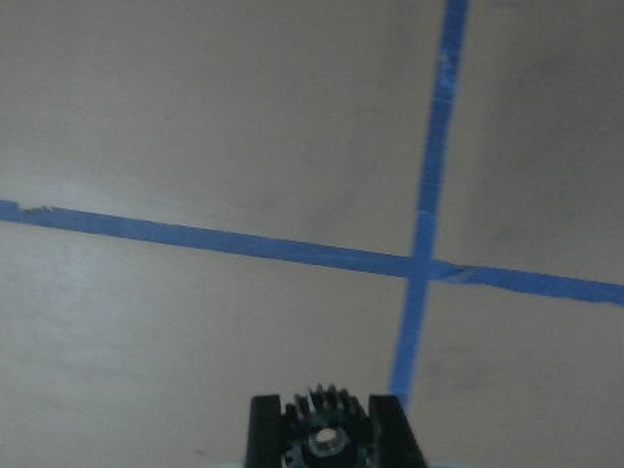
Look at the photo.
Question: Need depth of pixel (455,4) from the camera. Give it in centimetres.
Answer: 26.9

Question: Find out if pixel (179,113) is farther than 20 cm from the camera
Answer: yes

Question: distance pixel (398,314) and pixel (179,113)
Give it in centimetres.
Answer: 13.9

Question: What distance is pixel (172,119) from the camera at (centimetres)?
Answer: 28.2

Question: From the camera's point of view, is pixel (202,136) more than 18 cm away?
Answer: yes

